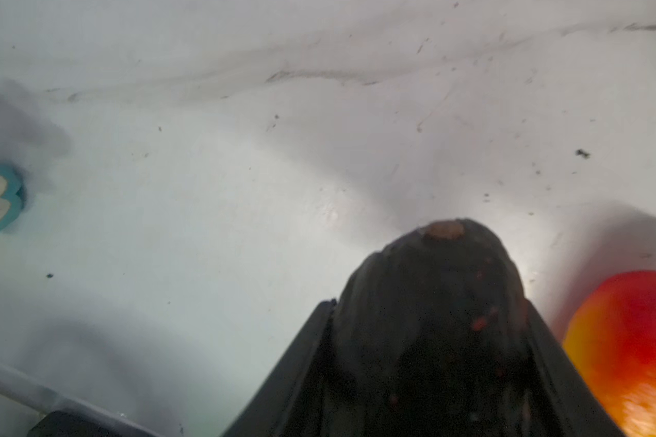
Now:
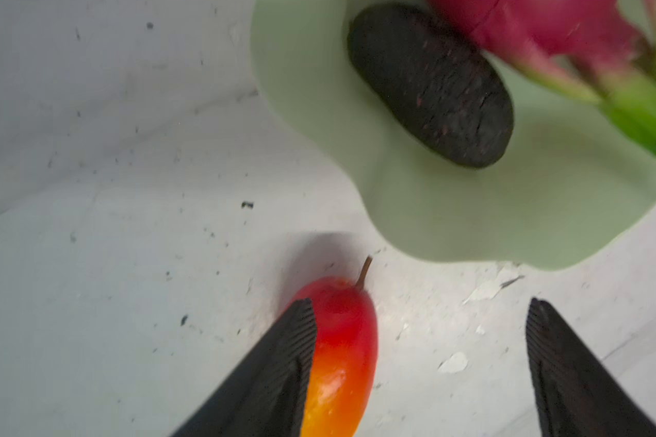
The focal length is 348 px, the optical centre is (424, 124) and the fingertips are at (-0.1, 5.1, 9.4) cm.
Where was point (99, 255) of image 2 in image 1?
[435, 153]
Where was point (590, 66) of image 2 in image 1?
out of view
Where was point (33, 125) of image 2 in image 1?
[417, 5]
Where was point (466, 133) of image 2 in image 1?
out of view
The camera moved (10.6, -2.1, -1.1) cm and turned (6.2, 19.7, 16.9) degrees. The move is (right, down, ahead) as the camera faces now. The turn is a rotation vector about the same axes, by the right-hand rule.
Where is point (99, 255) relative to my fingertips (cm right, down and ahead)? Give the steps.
Same point in image 1: (435, 153)
Lens distortion: small
Corrected for the turn = (435, 153) rotated by (-6.2, -19.7, -16.9) degrees = (327, 207)
Disparity in x = 327 - 99 = 228 px
Pixels from centre = 327 - 424 = -97 px
Depth = (focal length × move right - pixels from centre × move ahead) / disparity = (348 × 10.6 - (-97) × (-1.1)) / 228 = (3688.8 - 106.7) / 228 = 3582.1 / 228 = 15.7 cm
Right of the camera ≈ -14.7 cm
Down from the camera ≈ 5.6 cm
Offset = (right, down, depth) - fingertips = (-14.7, 5.6, 15.7) - (-0.1, 5.1, 9.4) = (-14.6, 0.5, 6.3) cm
If I closed now, would that point be between the fingertips? no
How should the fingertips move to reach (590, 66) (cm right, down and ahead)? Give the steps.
Same point in image 1: out of view, so can't triangulate
Depth ≈ 15.7 cm
Right of the camera = (x - centre x) × depth / focal length = (590 - 424) × 15.7 / 348 = 7.5 cm
Down from the camera = (y - centre y) × depth / focal length = (66 - 124) × 15.7 / 348 = -2.6 cm
Offset = (right, down, depth) - fingertips = (7.5, -2.6, 15.7) - (-0.1, 5.1, 9.4) = (7.6, -7.7, 6.3) cm
If I closed now, would that point be between the fingertips? no
